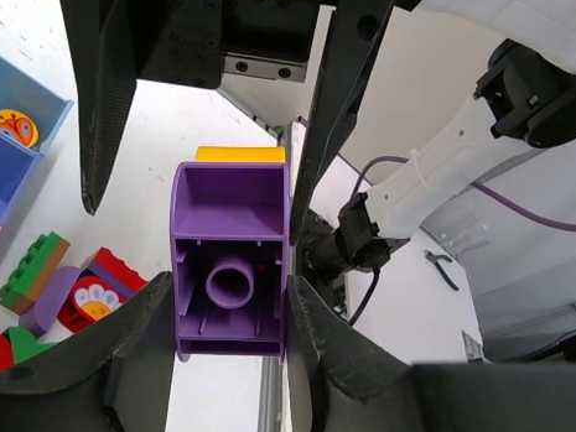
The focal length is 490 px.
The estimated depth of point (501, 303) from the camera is 261.2 cm.
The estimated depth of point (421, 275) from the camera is 101.1 cm.
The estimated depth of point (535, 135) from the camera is 43.2 cm.
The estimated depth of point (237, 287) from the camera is 14.2 cm.
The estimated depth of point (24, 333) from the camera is 33.6 cm.
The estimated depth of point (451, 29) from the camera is 76.7 cm.
